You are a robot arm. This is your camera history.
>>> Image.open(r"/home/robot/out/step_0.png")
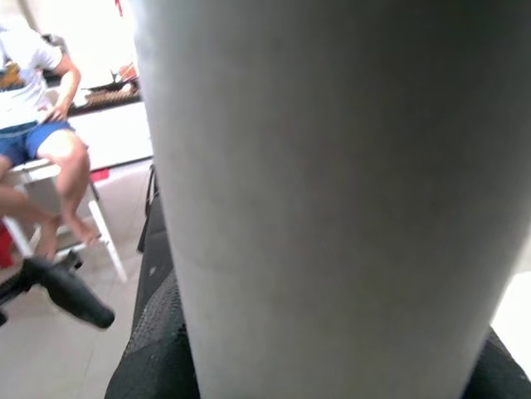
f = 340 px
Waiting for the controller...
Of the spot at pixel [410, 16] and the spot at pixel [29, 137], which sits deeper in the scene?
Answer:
The spot at pixel [29, 137].
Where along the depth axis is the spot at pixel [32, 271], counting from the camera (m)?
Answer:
About 0.285 metres.
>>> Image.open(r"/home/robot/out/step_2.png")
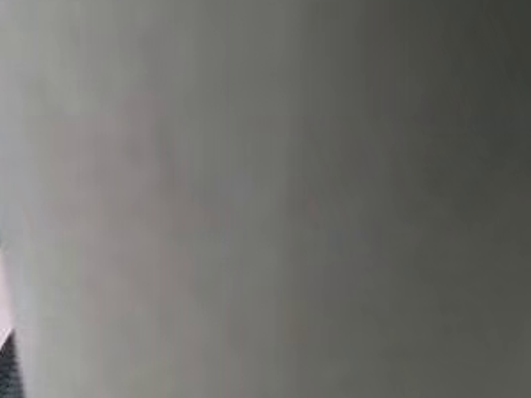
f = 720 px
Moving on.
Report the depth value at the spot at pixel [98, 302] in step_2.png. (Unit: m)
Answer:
About 0.055 metres.
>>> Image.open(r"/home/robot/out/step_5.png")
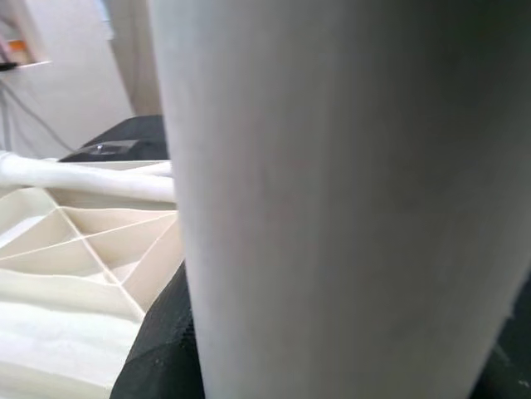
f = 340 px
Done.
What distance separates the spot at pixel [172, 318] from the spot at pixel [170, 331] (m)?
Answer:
About 0.002 metres.
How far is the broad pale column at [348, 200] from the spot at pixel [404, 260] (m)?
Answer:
About 0.012 metres.
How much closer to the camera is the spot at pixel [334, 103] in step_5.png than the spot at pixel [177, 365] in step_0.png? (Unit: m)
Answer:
0.023 metres.
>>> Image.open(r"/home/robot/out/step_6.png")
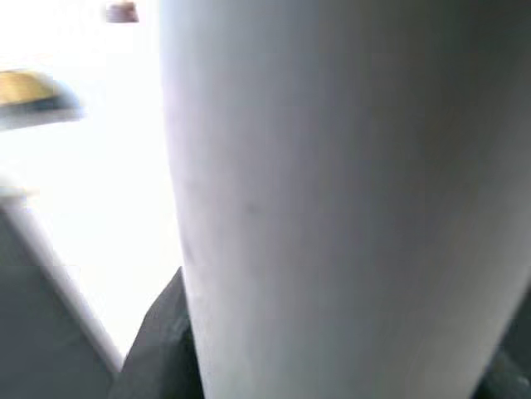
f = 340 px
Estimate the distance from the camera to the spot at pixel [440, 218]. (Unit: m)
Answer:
About 0.045 metres.
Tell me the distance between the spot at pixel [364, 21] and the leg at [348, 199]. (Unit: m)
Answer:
About 0.021 metres.
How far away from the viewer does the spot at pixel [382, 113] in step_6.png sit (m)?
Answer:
About 0.039 metres.
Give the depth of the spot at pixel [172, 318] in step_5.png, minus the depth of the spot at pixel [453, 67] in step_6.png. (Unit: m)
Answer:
0.024 metres.
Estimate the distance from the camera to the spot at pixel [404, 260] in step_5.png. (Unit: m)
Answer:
About 0.047 metres.
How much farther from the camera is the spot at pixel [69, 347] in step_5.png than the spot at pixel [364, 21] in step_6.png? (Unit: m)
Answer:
0.156 metres.
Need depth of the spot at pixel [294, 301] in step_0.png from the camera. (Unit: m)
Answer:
About 0.050 metres.
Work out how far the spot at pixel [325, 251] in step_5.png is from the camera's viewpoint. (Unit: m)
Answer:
About 0.047 metres.
